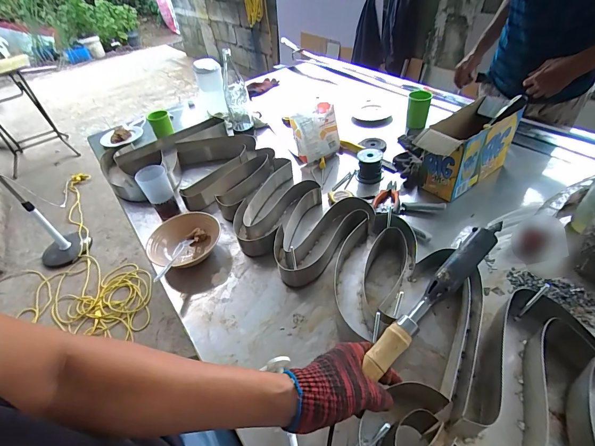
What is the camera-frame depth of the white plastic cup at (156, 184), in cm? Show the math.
Edges: (146, 166), (162, 203)
True span parallel to the image plane ≈ 10.4 cm
Span in pixels = √((162 - 146)² + (203 - 166)²) = 40 px
Focal length ≈ 320 px
Depth = focal length · true span / span in pixels = 320 · 10.4 / 40 = 83.2 cm
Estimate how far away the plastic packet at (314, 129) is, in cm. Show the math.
Edges: (316, 104), (329, 156)
True span parallel to the image plane ≈ 16.4 cm
Span in pixels = √((329 - 316)² + (156 - 104)²) = 54 px
Depth = focal length · true span / span in pixels = 320 · 16.4 / 54 = 97.2 cm
